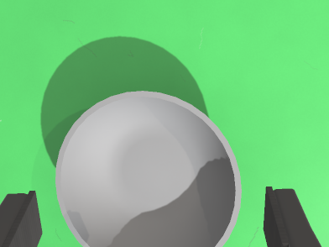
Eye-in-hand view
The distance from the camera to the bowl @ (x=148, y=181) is ten inches.
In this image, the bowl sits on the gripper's left.
